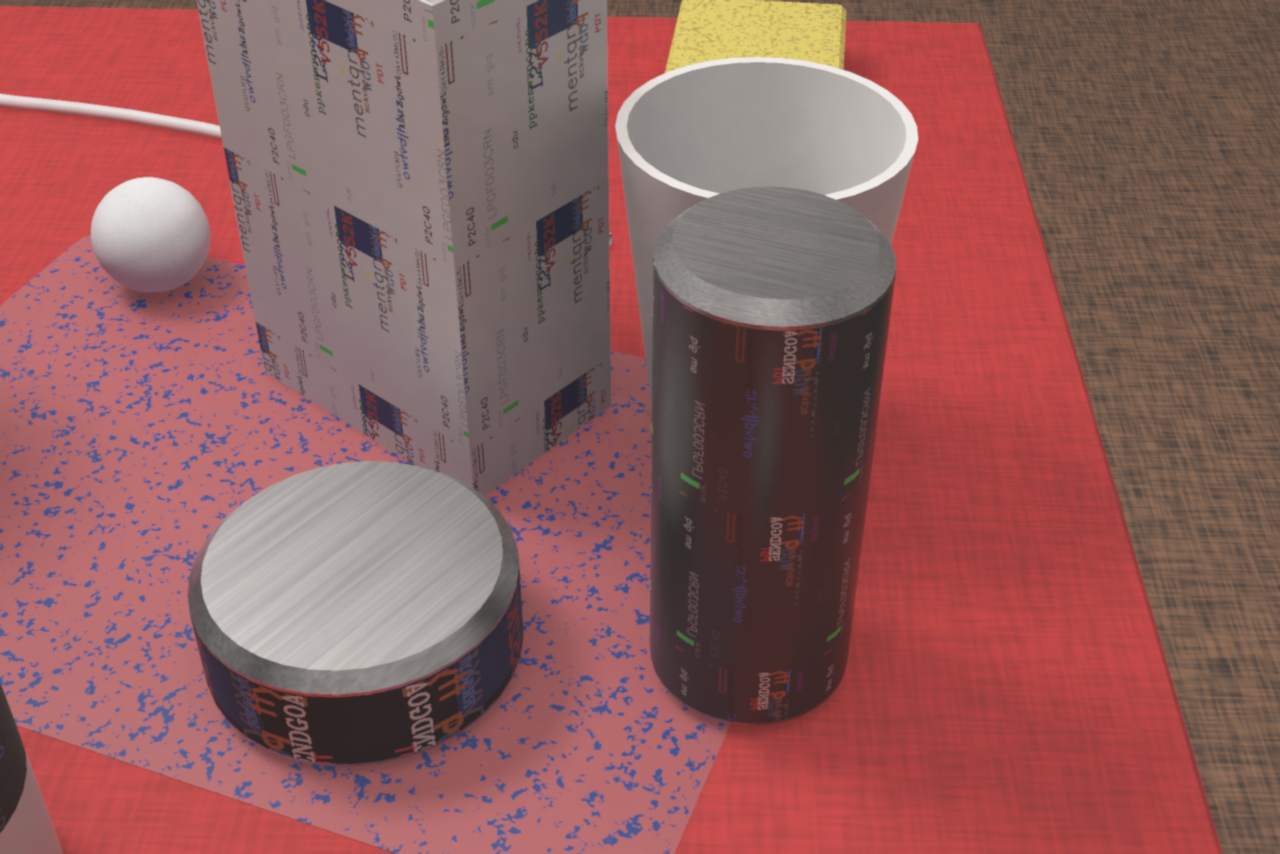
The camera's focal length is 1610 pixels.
In this image, the depth of the ball seen at [150, 235] is roughly 54.2 centimeters.
The straight-line distance between the can seen at [358, 612] and the surface at [29, 29] is 45.1 centimeters.
From the viewpoint of this photo, the surface at [952, 115] is 67.1 centimeters away.
Comparing the surface at [869, 159] with the surface at [29, 29], the object at greater depth is the surface at [29, 29].
Judging by eye, the can seen at [358, 612] is 40.0 centimeters from the camera.
In this image, the depth of the surface at [1217, 221] is roughly 220.0 centimeters.
A string stretched from the ball seen at [150, 235] to the surface at [952, 115] would measure 32.8 centimeters.
The surface at [314, 463] appears at a camera distance of 49.8 centimeters.
